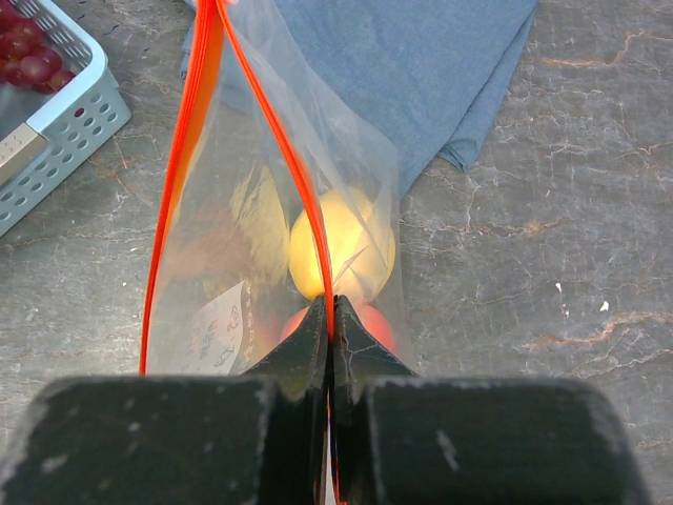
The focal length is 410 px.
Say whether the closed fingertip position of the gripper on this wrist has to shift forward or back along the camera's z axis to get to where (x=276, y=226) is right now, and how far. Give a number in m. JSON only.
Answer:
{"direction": "forward", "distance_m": 0.180}

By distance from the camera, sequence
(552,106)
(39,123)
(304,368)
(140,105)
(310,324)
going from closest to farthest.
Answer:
(304,368), (310,324), (39,123), (140,105), (552,106)

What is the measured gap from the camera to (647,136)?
39.8 centimetres

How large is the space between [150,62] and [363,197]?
0.21 meters

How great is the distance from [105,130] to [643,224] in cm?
47.4

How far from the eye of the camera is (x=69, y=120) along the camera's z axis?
0.861 ft

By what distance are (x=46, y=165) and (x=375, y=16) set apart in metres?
0.29

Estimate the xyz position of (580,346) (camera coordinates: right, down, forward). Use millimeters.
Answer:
(214, 81, 356)

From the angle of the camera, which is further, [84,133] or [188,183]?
[188,183]

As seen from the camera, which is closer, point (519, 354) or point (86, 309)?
point (86, 309)

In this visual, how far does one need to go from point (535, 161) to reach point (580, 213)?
63 millimetres

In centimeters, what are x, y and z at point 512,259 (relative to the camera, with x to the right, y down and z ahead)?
(15.5, 0.5, 35.9)

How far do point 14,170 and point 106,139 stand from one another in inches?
3.59

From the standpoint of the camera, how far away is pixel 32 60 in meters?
0.29

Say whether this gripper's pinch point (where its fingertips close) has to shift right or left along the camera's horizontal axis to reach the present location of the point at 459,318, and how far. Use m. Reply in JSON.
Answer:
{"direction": "right", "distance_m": 0.105}

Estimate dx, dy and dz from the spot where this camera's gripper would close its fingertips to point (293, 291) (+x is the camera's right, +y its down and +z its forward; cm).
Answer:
(-3.1, 1.3, 17.1)

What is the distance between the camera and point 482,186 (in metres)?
0.36

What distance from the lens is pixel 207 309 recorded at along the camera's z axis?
0.32 m

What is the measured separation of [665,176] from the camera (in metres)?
0.39

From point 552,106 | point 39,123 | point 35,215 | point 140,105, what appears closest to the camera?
point 39,123

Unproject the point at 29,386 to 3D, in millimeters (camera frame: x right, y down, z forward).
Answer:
(-221, 96, 292)

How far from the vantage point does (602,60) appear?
0.40m

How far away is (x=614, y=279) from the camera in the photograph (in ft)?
1.21

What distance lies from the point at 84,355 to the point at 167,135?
18.1 cm

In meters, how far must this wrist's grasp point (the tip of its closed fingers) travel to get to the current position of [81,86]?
0.22

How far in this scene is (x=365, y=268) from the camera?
0.995 ft

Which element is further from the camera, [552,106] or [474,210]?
[552,106]
